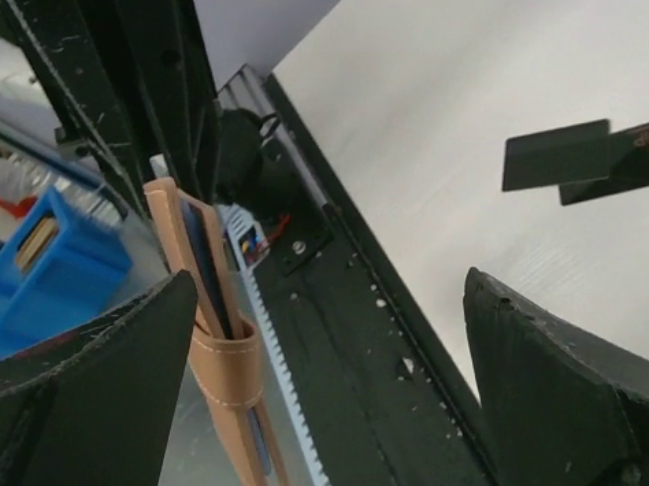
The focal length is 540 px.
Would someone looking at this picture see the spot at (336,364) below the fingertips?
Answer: Yes.
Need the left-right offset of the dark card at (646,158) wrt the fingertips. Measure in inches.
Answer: Close to 8.8 inches right.
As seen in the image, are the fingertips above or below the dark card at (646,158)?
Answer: In the image, the fingertips are below the dark card at (646,158).
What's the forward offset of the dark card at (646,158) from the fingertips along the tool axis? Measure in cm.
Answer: I'd say 19.6 centimetres.
